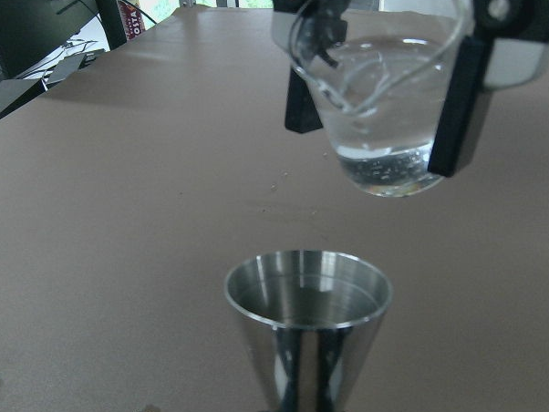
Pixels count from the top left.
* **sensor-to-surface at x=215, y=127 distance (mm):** 567
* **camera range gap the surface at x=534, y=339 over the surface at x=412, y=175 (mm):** 176
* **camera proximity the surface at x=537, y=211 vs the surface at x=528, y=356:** surface at x=528, y=356
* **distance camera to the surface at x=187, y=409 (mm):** 266
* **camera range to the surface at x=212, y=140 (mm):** 538
